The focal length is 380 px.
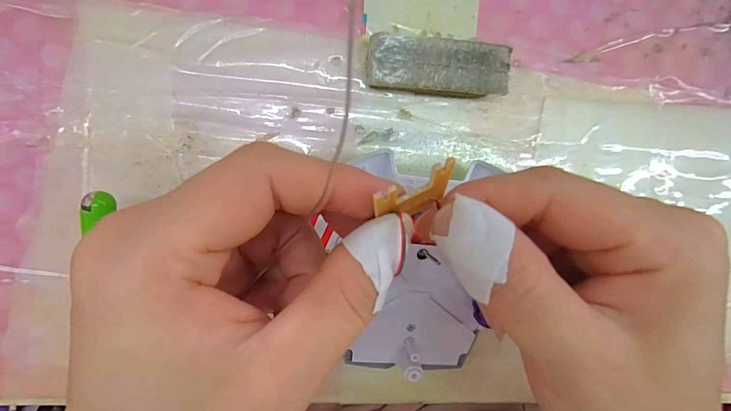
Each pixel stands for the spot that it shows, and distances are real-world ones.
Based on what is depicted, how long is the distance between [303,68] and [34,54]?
116 mm

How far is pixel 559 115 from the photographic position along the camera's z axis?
20.2 cm

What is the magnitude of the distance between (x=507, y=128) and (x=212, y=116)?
5.92 inches

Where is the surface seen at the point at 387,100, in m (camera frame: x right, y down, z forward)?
(0.011, -0.053, 0.191)

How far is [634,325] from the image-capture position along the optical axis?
101 mm

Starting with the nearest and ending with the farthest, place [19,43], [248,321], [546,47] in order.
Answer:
[248,321] → [19,43] → [546,47]

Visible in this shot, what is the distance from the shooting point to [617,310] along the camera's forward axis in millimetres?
104

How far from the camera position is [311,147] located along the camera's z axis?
187 millimetres

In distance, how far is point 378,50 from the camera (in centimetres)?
17.3

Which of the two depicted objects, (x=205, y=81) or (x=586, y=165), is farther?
(x=586, y=165)

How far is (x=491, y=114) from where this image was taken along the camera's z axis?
200mm

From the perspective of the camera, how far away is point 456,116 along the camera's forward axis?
0.197 m

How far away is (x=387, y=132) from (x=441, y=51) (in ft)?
0.149

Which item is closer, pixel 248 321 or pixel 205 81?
pixel 248 321

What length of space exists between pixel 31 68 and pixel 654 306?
248mm

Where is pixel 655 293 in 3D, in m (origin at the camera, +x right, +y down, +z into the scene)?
(0.076, 0.023, 0.099)

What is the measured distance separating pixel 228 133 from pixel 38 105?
8.1cm

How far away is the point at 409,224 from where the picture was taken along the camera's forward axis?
0.107 meters

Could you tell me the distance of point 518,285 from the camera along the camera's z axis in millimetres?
98

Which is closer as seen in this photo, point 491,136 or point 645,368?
point 645,368

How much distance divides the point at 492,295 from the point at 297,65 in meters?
0.141

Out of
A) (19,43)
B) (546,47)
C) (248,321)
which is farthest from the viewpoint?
(546,47)

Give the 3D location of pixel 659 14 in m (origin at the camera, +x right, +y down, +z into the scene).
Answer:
(0.160, -0.104, 0.205)
